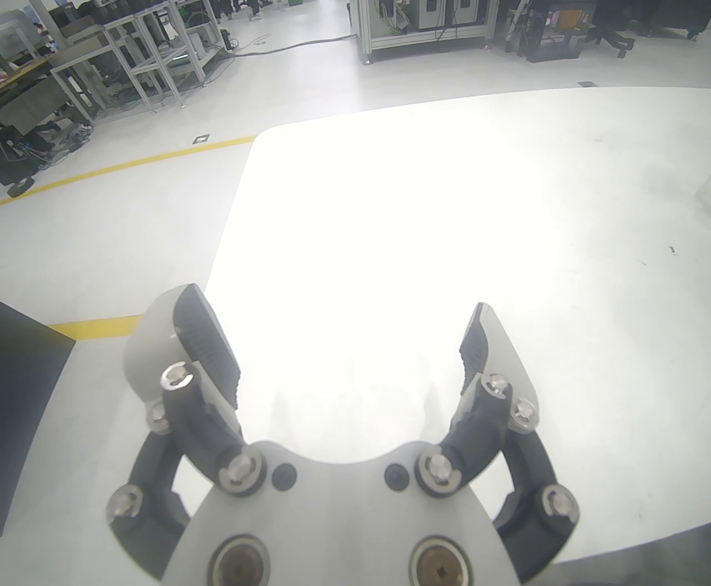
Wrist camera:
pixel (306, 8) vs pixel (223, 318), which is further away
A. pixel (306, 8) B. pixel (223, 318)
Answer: A
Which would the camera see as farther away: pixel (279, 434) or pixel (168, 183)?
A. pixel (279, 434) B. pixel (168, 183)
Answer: B
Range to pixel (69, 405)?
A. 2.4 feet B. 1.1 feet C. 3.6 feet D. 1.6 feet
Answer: C
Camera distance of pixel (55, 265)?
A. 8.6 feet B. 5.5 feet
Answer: B
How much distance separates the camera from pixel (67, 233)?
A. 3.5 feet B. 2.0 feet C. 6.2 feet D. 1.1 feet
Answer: C
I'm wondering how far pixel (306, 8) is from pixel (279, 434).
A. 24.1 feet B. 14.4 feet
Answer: A
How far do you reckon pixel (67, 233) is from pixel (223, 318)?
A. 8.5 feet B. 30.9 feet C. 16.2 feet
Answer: A
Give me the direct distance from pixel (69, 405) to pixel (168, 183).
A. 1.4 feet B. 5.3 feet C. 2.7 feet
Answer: B
